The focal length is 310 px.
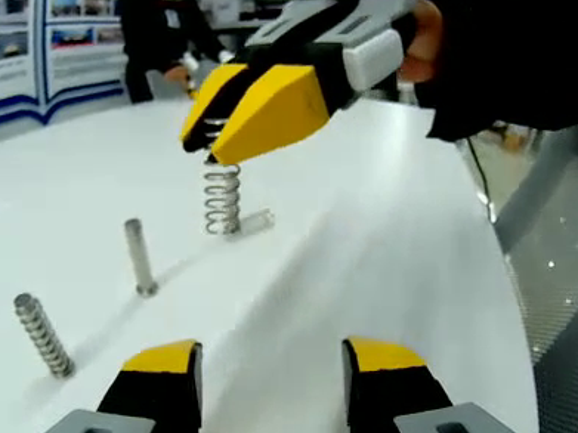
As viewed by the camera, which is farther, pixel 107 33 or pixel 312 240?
pixel 107 33

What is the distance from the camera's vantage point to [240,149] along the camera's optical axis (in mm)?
111

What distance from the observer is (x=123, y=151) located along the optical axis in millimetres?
525

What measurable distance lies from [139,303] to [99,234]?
0.388ft

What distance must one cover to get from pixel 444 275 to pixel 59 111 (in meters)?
2.42

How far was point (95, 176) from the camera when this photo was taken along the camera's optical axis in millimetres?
405

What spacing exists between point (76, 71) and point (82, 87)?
141 mm

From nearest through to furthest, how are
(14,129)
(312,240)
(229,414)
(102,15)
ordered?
(229,414)
(312,240)
(14,129)
(102,15)

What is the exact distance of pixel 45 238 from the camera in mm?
249

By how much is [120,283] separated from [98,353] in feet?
0.23

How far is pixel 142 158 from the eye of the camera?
0.48 meters

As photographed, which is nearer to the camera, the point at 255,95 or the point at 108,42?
the point at 255,95

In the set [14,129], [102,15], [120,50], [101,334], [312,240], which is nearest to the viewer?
[101,334]

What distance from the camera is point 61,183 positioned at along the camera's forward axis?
37.3 centimetres

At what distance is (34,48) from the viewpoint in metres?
1.32

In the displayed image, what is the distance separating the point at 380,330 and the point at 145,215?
0.26 metres

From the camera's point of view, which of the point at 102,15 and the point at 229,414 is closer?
the point at 229,414

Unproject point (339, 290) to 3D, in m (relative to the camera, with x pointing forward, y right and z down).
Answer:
(0.229, 0.038, 0.055)

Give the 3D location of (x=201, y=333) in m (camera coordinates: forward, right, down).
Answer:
(0.183, -0.054, 0.075)

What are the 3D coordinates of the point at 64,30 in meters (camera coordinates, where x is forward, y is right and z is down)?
(1.476, -1.554, -1.286)

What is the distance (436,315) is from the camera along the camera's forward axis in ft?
0.67

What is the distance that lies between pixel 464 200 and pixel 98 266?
17.50 inches

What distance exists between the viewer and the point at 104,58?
189.8 cm
